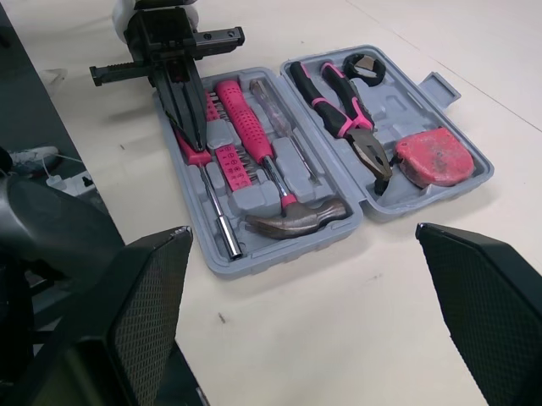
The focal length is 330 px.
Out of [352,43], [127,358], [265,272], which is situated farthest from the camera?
[352,43]

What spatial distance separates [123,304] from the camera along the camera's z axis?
0.198 feet

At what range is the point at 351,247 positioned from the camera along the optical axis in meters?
0.245

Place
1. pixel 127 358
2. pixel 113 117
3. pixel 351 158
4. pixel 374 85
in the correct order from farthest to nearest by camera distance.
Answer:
pixel 374 85 > pixel 113 117 > pixel 351 158 > pixel 127 358

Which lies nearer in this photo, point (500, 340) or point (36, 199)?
point (500, 340)

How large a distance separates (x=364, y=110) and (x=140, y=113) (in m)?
0.214

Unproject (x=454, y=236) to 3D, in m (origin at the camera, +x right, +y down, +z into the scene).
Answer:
(0.045, 0.007, 0.082)

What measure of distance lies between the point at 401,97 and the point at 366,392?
10.53 inches

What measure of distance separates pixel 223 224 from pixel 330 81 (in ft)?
0.639

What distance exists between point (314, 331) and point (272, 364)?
0.033 m

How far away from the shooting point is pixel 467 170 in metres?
0.272

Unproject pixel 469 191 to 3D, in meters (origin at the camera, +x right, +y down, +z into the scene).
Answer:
(0.169, -0.013, 0.282)

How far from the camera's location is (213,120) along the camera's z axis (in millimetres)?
293

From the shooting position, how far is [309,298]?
0.225m

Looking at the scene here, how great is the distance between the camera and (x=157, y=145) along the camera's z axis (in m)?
0.294

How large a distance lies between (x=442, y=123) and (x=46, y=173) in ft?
4.065

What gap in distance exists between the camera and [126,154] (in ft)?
0.948

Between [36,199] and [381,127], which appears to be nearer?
[381,127]

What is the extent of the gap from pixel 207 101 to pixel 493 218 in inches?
10.09

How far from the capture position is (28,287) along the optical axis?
299mm

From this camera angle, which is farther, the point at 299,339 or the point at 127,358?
the point at 299,339

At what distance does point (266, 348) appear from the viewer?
207mm

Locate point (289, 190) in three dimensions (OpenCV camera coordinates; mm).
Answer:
(14, -12, 263)
